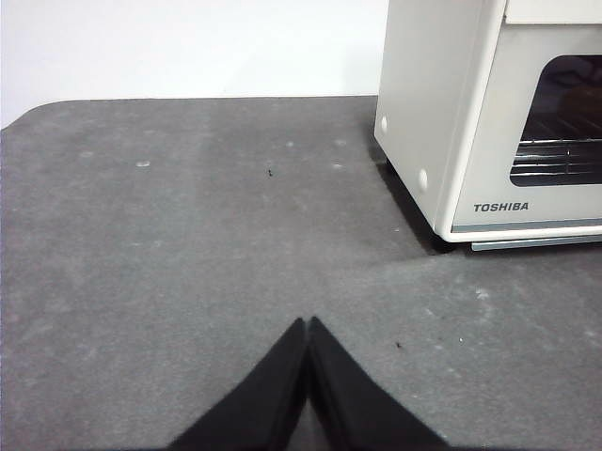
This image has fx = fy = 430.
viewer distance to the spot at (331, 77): 0.703m
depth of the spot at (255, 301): 0.302m
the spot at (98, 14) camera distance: 0.615m
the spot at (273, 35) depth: 0.657m
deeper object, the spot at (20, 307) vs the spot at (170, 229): The spot at (170, 229)
